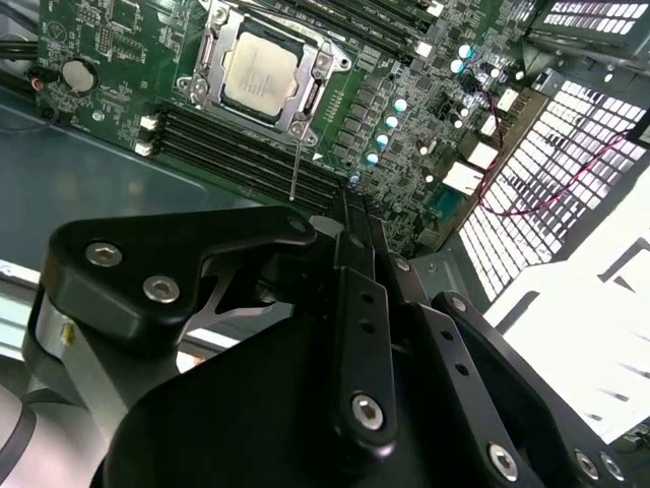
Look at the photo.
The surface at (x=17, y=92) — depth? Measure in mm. ~294 millimeters
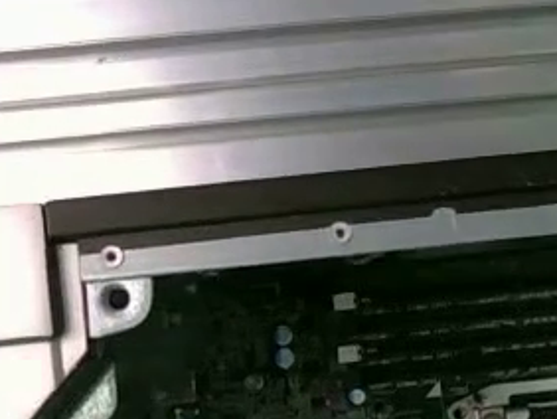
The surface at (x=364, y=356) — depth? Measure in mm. ~308 millimeters
